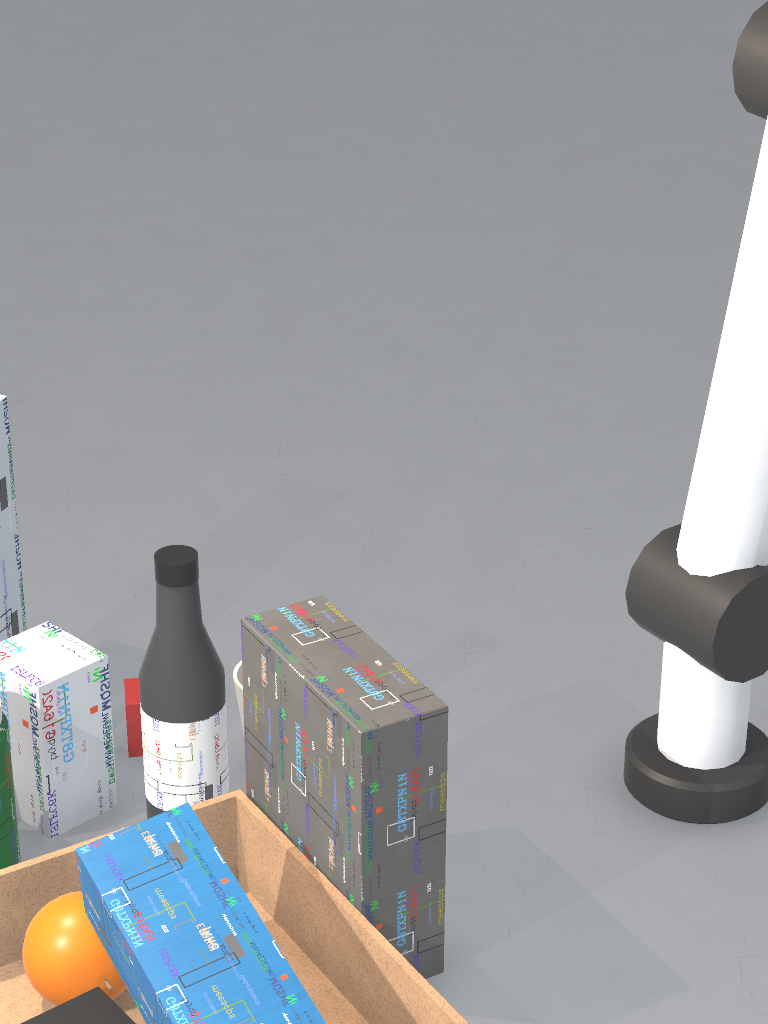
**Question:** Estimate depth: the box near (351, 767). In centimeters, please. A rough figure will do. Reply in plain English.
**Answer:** Somewhere near 133 centimetres.

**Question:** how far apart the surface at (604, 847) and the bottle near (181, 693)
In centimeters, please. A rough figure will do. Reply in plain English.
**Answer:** Estimated: 33 centimetres.

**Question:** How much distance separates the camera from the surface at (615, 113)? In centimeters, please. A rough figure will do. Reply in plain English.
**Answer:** The camera is 319 centimetres from the surface at (615, 113).

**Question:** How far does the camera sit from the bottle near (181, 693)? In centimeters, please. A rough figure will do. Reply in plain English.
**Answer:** 148 centimetres, roughly.

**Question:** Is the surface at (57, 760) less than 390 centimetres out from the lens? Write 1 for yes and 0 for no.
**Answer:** 1

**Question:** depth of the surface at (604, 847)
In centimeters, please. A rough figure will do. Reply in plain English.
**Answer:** Maybe 156 centimetres.

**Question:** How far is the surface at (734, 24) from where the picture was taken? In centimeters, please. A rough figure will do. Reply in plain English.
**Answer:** I'd say 365 centimetres.

